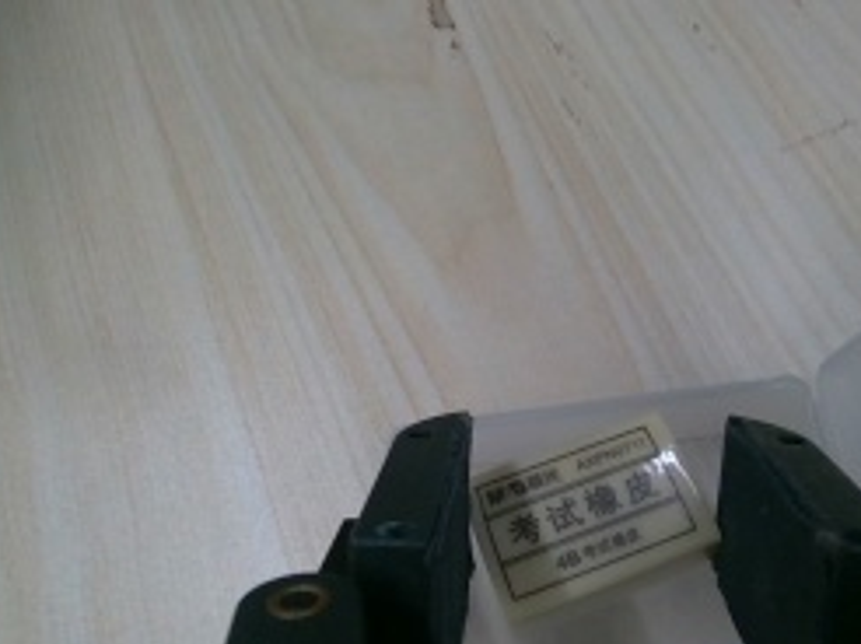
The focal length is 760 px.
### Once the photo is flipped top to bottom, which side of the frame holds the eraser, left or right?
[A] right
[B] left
[A]

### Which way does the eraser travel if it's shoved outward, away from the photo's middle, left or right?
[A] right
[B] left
[A]

